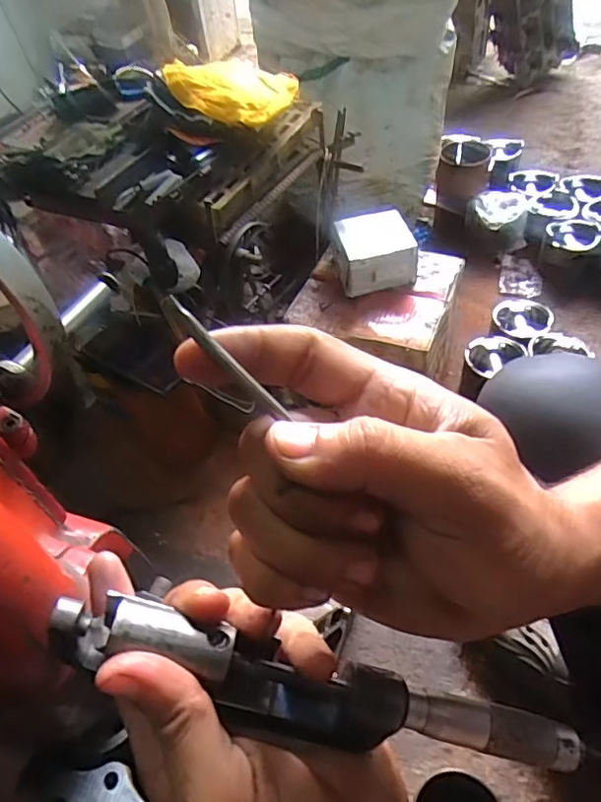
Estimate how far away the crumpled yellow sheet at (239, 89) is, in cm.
77.7
